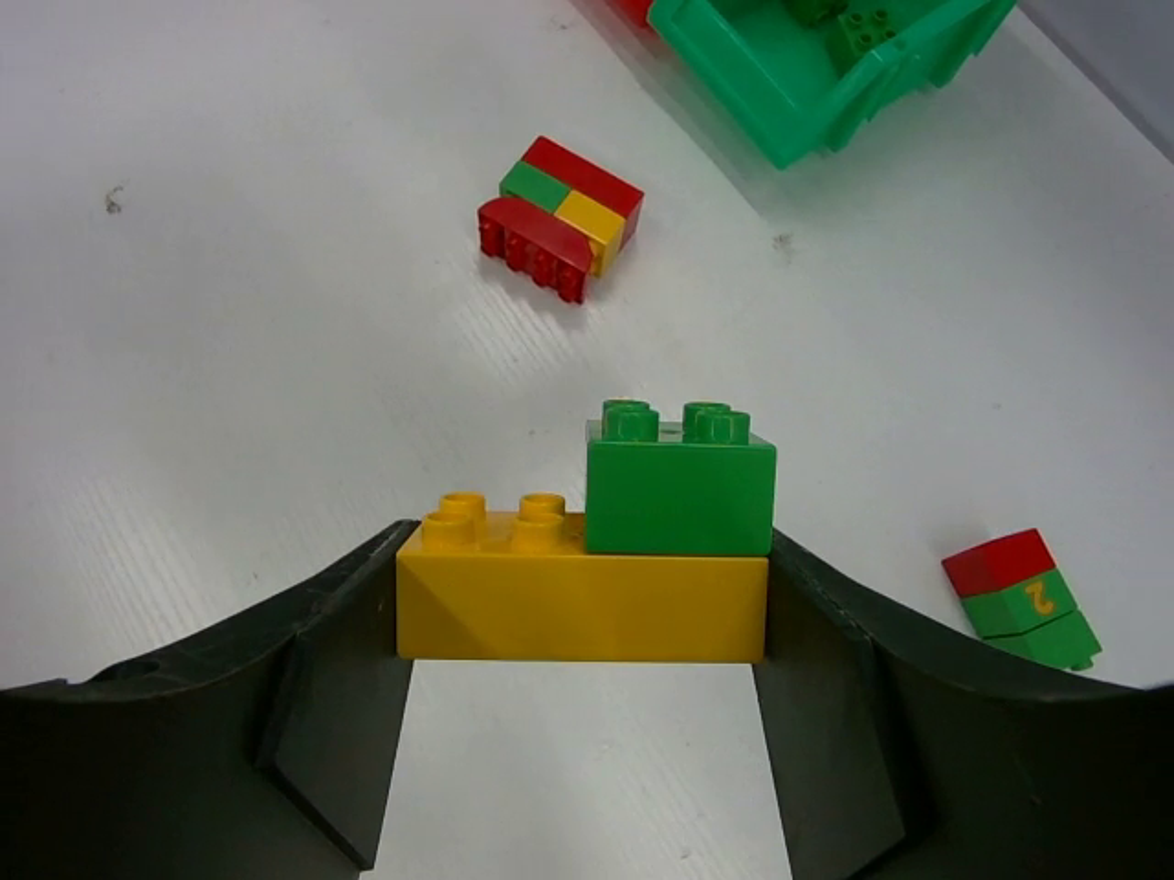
Relative to the yellow brick @ 490,585, which way is the plain green brick @ 1024,605 in the photo: right or left? -> Right.
From what you can see, is the plain green brick @ 1024,605 narrow enough to fit between fingers opened to 4 centimetres? -> Yes.
To reach the yellow brick @ 490,585, which is stationary, would the plain green brick @ 1024,605 move closer to the camera or farther from the camera? -> Closer.
